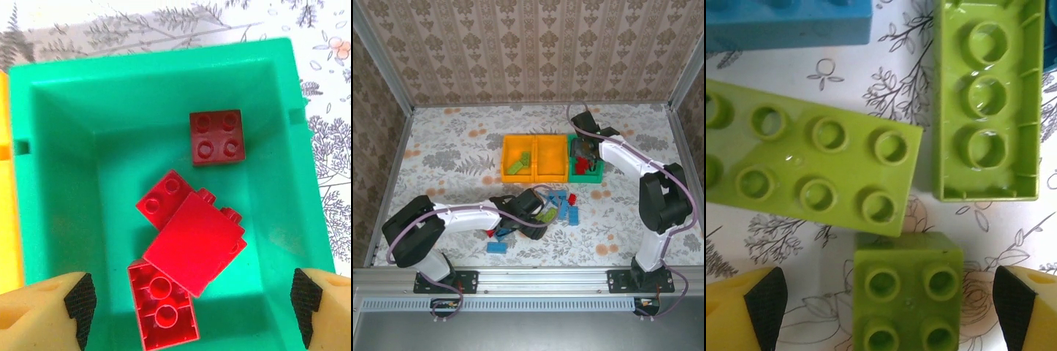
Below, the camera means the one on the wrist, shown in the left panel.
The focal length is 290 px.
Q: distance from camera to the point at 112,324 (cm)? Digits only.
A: 18.3
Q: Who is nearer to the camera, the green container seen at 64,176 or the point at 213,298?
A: green container seen at 64,176
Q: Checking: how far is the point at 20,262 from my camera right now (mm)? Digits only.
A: 116
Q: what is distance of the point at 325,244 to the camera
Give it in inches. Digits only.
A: 4.3
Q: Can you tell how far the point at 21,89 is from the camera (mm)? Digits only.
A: 121
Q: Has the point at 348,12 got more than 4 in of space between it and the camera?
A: Yes.
